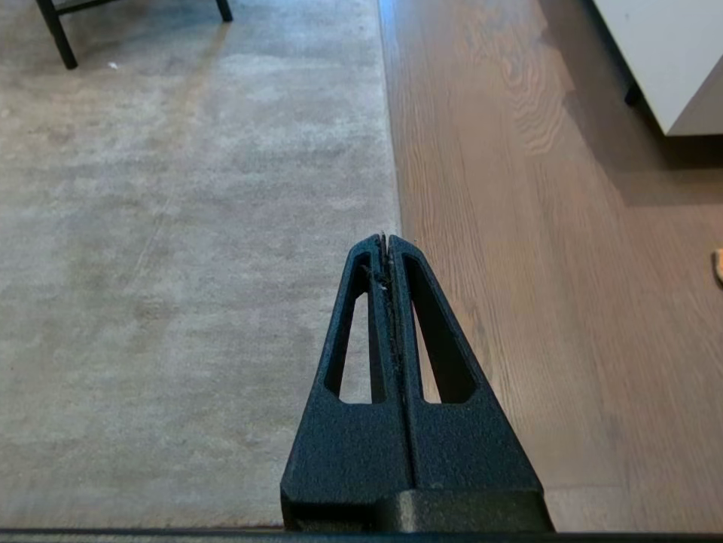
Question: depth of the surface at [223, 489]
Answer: 0.666 metres

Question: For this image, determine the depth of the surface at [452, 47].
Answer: 1.202 metres

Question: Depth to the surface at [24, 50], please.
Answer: 1.192 metres

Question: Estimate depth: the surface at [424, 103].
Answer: 1.087 metres

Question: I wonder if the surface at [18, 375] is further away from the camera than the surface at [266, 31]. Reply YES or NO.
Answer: NO

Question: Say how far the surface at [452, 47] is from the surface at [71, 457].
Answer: 1.167 metres

